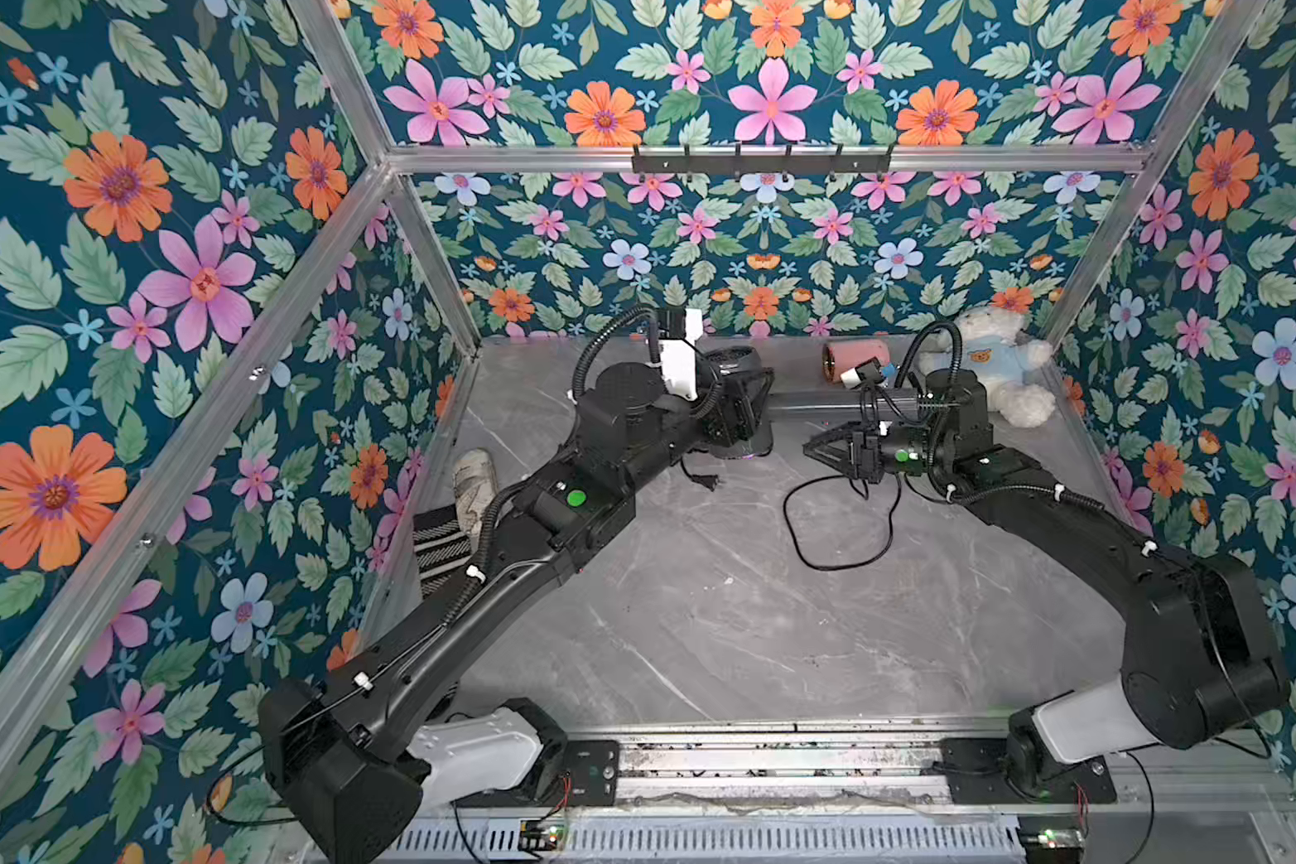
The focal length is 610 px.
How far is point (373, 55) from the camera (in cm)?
84.4
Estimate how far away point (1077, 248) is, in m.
1.097
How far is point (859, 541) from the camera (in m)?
0.958
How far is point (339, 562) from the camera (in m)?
0.886
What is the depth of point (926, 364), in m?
1.138
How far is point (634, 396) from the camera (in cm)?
49.9
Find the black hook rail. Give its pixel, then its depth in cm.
(739, 163), 93.4 cm
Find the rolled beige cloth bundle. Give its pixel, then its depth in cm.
(474, 474), 99.1 cm
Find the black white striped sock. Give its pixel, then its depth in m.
(430, 537), 0.950 m
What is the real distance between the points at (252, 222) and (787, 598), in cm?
84.7
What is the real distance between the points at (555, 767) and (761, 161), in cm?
85.0
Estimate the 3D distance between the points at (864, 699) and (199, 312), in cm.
91.5
